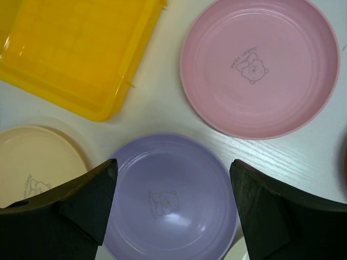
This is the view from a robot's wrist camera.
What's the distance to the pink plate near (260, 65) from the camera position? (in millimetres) 292mm.
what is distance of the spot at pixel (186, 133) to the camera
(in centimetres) 30.4cm.
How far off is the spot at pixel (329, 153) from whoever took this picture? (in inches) 11.2in.
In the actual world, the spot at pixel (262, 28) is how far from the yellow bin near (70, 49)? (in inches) 11.2in.
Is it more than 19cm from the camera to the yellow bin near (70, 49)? Yes.
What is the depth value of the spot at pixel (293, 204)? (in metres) 0.072m.
